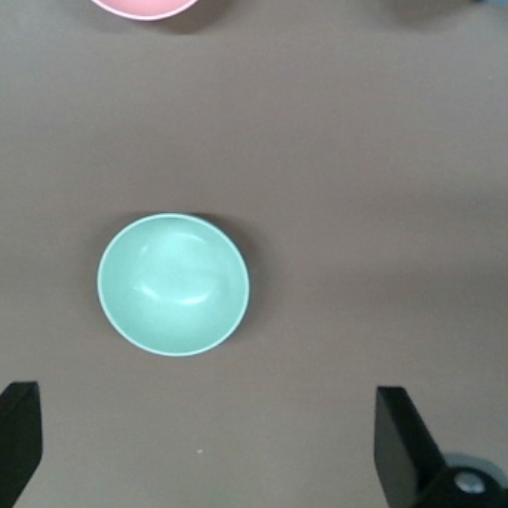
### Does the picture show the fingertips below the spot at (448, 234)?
Yes.

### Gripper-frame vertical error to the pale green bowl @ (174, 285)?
Move the gripper 7.9 cm down.

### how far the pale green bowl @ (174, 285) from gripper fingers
That's about 40.4 cm.

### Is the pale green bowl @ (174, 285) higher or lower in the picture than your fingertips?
In the picture, the pale green bowl @ (174, 285) appears higher than the fingertips.

